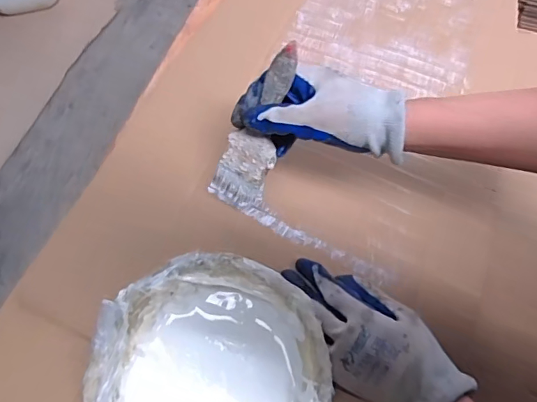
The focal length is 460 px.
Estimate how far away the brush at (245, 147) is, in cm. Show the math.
Edge pixels: (288, 43), (235, 208)
True size across the line of sight ~ 16.1 cm
Size in pixels = sqrt((288 - 235)**2 + (208 - 43)**2) = 173 px
Distance from the camera = focal length * true size / size in pixels = 460 * 16.1 / 173 = 42.8 cm
